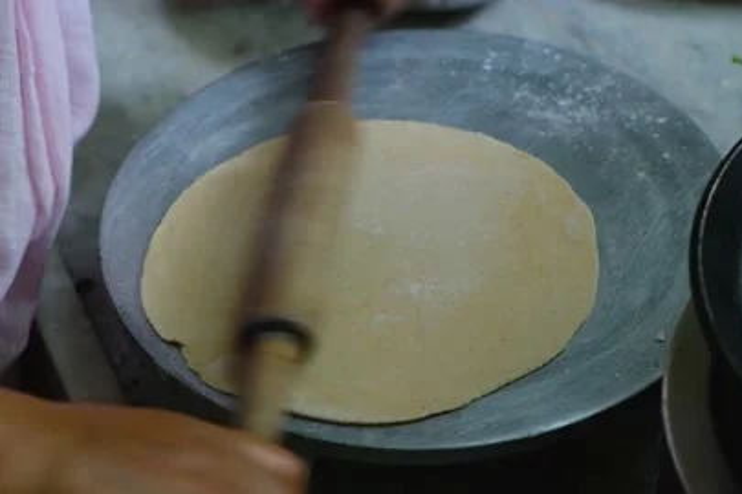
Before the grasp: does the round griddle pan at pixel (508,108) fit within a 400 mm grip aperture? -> yes
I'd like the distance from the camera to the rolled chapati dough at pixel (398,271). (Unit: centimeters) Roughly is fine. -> about 86 cm
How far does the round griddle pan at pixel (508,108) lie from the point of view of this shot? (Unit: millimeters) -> about 933 mm
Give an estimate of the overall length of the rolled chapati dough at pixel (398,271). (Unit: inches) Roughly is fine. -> about 8 in
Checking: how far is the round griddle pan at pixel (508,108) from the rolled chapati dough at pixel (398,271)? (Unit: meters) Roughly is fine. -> about 0.12 m
